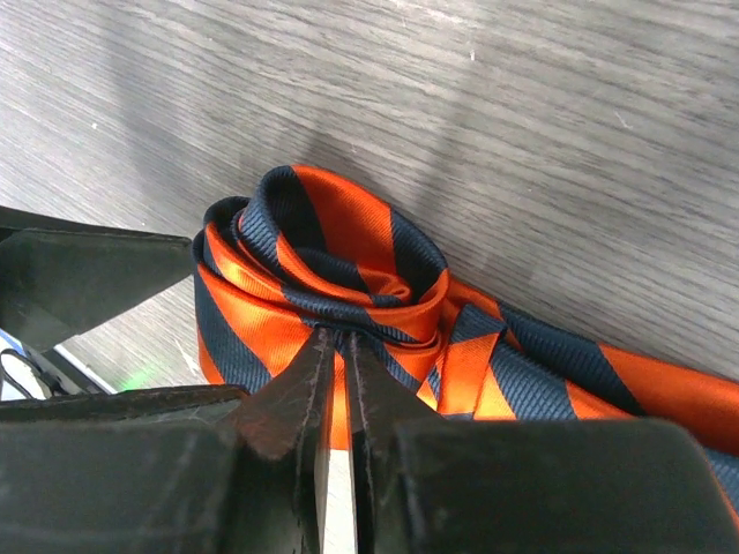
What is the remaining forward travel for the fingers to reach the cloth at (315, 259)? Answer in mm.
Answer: 12 millimeters.
